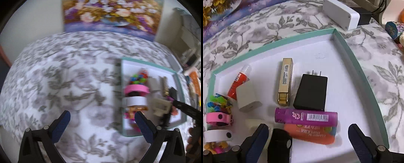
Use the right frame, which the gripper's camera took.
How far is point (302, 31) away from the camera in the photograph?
0.829ft

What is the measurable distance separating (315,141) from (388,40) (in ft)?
0.943

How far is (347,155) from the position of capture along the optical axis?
0.129 metres

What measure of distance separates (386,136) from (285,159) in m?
0.138

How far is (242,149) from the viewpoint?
6.4cm

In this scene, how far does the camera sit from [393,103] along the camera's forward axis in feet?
0.505

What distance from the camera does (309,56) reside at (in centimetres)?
21.3

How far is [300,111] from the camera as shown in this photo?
138 mm

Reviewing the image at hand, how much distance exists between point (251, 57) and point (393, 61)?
306 millimetres

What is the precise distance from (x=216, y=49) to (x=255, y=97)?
0.271 m

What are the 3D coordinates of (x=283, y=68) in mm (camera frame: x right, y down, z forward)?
(-33, -22, 183)

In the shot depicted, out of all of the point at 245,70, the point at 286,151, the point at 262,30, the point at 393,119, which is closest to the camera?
the point at 286,151

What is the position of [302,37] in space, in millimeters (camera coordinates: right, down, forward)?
(-2, -86, 211)

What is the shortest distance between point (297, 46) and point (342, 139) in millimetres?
189

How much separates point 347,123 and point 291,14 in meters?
0.312

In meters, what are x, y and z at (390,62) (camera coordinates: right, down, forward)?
(0.184, -0.046, 0.190)

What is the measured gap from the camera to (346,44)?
0.184 meters

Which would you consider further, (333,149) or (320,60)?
(320,60)

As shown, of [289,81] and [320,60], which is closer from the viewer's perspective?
[289,81]

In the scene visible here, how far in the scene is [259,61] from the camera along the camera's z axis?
226mm

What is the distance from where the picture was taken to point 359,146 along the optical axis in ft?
0.242

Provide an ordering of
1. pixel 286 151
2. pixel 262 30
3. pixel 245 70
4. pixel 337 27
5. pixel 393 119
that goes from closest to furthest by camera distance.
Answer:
pixel 286 151, pixel 393 119, pixel 245 70, pixel 337 27, pixel 262 30

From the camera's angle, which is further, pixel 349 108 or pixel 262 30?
pixel 262 30
